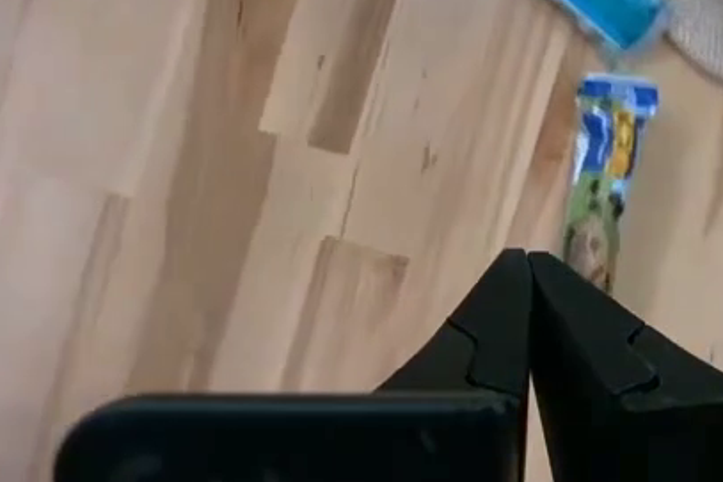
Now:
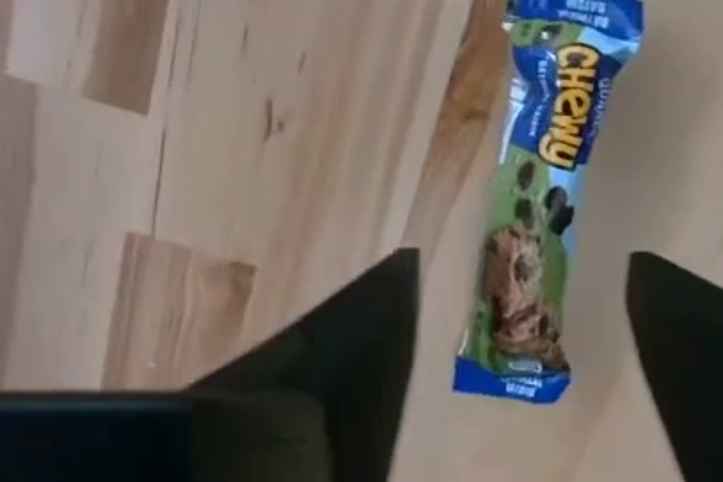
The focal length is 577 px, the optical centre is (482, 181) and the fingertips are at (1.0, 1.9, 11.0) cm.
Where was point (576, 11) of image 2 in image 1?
[617, 93]
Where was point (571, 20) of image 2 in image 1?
[615, 98]
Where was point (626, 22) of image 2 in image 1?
[648, 98]
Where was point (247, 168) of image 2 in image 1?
[409, 190]
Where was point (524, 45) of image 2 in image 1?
[590, 112]
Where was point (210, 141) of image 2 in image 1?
[387, 172]
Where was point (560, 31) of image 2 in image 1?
[611, 104]
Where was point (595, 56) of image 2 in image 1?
[635, 116]
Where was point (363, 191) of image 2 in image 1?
[483, 204]
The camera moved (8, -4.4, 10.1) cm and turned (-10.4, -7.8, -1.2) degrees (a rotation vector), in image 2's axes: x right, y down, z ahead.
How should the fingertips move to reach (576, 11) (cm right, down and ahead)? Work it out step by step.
Match in image 1: (617, 93)
Lens distortion: small
Without the rotation = (617, 93) rotated by (10.4, 7.8, 1.2) degrees = (715, -21)
Parallax in x = 715 - 576 = 139 px
Pixels from centre = 715 - 482 = 233 px
Depth = (focal length * move right - pixels from centre * move ahead) / parallax = (577 * 8 - 233 * 10.1) / 139 = (4616 - 2353.3) / 139 = 2262.7 / 139 = 16.3 cm
Right of the camera = (x - centre x) * depth / focal length = (576 - 482) * 16.3 / 577 = 2.7 cm
Down from the camera = (y - centre y) * depth / focal length = (11 - 181) * 16.3 / 577 = -4.8 cm
Offset = (right, down, depth) - fingertips = (2.7, -4.8, 16.3) - (1.0, 1.9, 11.0) = (1.7, -6.7, 5.3) cm
Would the fingertips close on that exact spot? no
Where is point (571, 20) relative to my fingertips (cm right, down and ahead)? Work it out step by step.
Match in image 1: (615, 98)
Lens distortion: small
Without the rotation = (615, 98) rotated by (10.4, 7.8, 1.2) degrees = (712, -15)
Parallax in x = 712 - 571 = 141 px
Pixels from centre = 712 - 482 = 230 px
Depth = (focal length * move right - pixels from centre * move ahead) / parallax = (577 * 8 - 230 * 10.1) / 141 = (4616 - 2323) / 141 = 2293 / 141 = 16.3 cm
Right of the camera = (x - centre x) * depth / focal length = (571 - 482) * 16.3 / 577 = 2.5 cm
Down from the camera = (y - centre y) * depth / focal length = (20 - 181) * 16.3 / 577 = -4.5 cm
Offset = (right, down, depth) - fingertips = (2.5, -4.5, 16.3) - (1.0, 1.9, 11.0) = (1.5, -6.4, 5.3) cm
Would the fingertips close on that exact spot? no
